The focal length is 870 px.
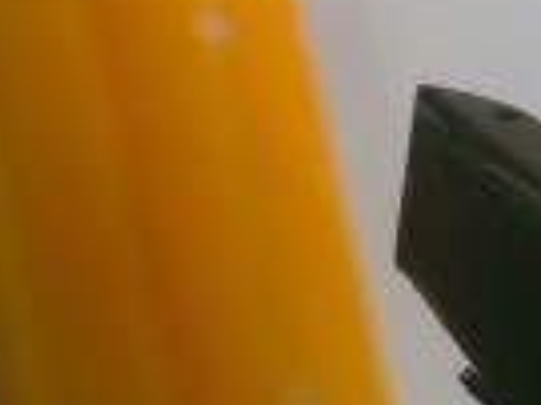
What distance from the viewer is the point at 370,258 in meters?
0.23

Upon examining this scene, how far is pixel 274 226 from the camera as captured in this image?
0.405ft

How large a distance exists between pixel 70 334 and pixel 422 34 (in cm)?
14.2

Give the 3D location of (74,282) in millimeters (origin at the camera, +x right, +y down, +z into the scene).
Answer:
(-30, 12, 131)

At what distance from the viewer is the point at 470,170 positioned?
0.308 feet

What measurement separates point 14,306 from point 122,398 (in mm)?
23

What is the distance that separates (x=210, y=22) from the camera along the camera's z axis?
0.12 m

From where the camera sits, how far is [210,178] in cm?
12.1

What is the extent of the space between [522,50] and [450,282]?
167mm

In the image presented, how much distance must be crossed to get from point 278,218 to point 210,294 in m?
0.01

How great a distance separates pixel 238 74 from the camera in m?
0.12

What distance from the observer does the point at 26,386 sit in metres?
0.14

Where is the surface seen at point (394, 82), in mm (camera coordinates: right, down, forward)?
(31, -32, 235)

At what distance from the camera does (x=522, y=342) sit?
0.09 m

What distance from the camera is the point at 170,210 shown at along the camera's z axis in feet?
0.40

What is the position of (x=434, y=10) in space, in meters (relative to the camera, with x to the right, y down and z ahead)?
(0.042, -0.051, 0.240)
